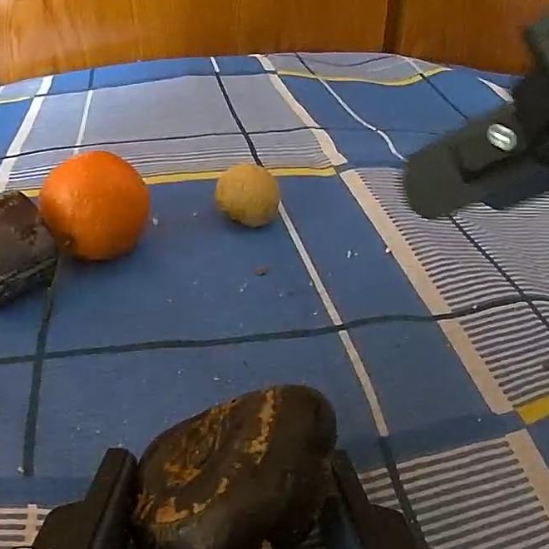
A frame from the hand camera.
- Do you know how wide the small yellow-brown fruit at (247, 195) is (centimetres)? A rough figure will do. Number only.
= 3
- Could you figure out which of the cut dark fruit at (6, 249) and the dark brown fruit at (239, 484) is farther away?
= cut dark fruit
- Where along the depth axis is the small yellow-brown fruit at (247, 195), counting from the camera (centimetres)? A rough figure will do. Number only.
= 20
